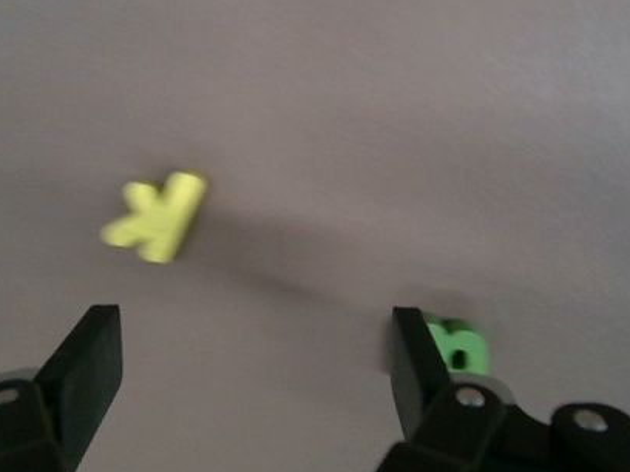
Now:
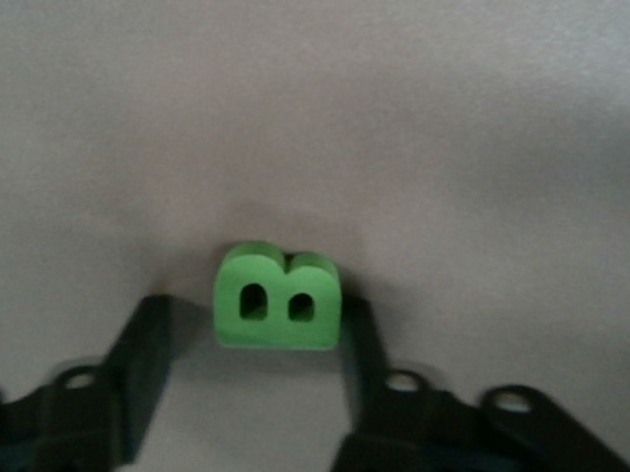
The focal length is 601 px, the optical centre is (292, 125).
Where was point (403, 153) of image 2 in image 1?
[531, 249]
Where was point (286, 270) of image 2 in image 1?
[447, 332]
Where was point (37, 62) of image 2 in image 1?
[274, 191]
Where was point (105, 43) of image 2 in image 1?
[323, 177]
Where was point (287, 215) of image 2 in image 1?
[448, 294]
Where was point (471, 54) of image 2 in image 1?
[578, 181]
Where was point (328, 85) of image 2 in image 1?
[478, 203]
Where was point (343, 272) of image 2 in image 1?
[487, 333]
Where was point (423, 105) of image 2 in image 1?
[545, 216]
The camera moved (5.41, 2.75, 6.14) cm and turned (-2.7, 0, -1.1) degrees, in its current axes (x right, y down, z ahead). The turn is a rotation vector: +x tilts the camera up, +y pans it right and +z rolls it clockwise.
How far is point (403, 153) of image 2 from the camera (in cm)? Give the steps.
In image 1: (531, 249)
Lens distortion: small
Without the rotation = (531, 249) rotated by (2.7, 0, 1.1) degrees = (527, 224)
Disparity in x = 527 − 403 = 124 px
Pixels from centre = 527 − 292 = 235 px
Depth = (focal length × move right − pixels from centre × move ahead) / disparity = (601 × 5.41 − 235 × 6.14) / 124 = (3251.41 − 1442.9) / 124 = 1808.51 / 124 = 14.6 cm
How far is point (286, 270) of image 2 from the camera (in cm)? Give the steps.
In image 1: (447, 332)
Lens distortion: small
Without the rotation = (447, 332) rotated by (2.7, 0, 1.1) degrees = (441, 304)
Disparity in x = 441 − 286 = 155 px
Pixels from centre = 441 − 292 = 149 px
Depth = (focal length × move right − pixels from centre × move ahead) / disparity = (601 × 5.41 − 149 × 6.14) / 155 = (3251.41 − 914.86) / 155 = 2336.55 / 155 = 15.1 cm
